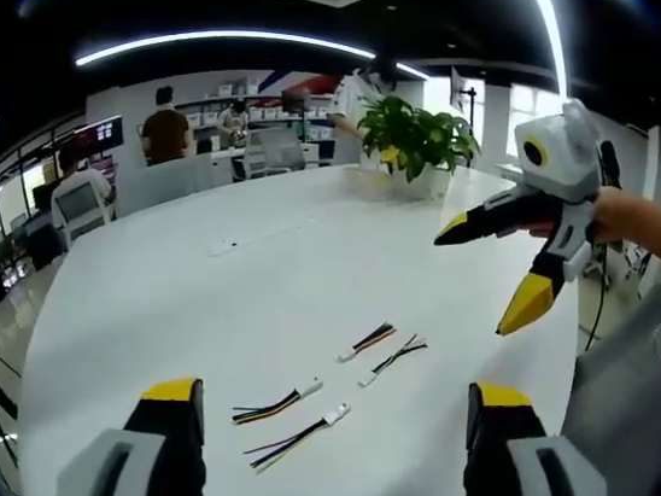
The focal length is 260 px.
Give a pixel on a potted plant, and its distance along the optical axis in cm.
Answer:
(421, 147), 66.1 cm

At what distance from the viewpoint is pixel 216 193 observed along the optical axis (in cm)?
87.9

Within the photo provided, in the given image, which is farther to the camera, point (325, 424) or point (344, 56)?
point (344, 56)

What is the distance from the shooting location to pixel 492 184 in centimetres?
118.3

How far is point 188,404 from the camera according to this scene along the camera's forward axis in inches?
2.79

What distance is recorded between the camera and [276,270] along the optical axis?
15.97 inches

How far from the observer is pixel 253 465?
0.14 metres

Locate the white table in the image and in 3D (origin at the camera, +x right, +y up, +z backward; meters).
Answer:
(197,292), at (-0.206, -0.066, -0.349)

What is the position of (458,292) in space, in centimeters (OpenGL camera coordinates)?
(19.4, -6.6, -34.6)

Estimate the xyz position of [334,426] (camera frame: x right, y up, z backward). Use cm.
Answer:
(0.2, -15.3, -18.0)

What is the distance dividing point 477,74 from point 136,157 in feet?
21.35

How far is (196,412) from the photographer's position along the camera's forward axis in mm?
72

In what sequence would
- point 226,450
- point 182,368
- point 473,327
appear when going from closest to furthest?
point 226,450 → point 182,368 → point 473,327

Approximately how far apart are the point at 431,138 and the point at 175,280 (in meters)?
0.71

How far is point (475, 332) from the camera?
0.27 m

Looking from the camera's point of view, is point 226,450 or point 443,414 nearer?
point 226,450

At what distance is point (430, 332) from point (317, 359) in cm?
13.8

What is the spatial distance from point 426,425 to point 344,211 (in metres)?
0.55

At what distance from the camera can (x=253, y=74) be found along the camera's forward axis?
423.5 centimetres
